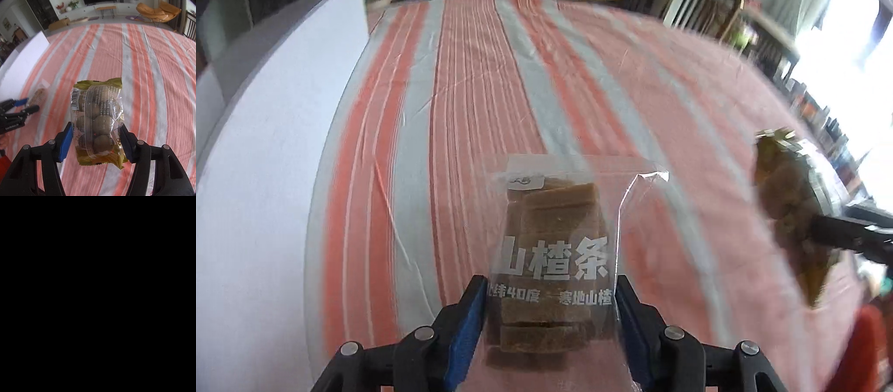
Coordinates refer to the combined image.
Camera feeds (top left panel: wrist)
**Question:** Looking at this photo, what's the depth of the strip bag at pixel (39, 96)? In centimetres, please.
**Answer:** about 22.9 cm

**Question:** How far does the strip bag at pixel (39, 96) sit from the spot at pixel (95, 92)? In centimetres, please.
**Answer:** about 20.4 cm

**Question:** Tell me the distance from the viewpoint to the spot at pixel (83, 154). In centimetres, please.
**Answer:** about 9.2 cm

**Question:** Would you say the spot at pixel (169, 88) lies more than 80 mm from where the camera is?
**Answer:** yes

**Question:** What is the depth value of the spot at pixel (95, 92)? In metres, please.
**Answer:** about 0.106 m

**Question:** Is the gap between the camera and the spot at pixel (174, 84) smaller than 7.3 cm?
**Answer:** no

